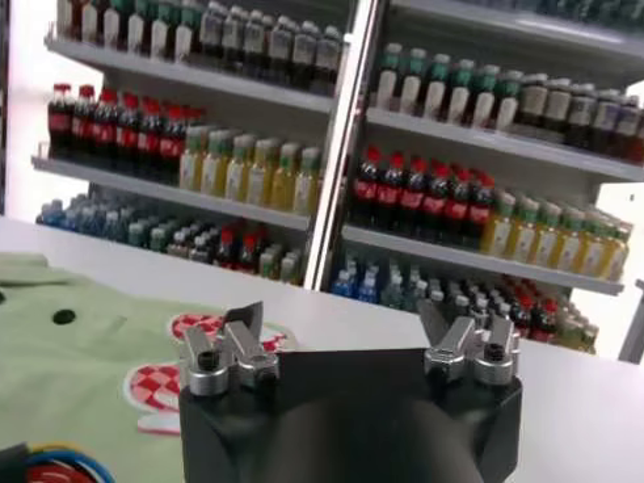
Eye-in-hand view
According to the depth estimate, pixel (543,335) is 1.30 meters from the camera.
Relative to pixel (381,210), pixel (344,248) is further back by 0.22 meters.
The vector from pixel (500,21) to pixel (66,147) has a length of 1.38 meters.
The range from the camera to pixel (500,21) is 1.22 meters.
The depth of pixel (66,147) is 1.43 meters.
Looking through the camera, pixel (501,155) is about 1.55 meters away.
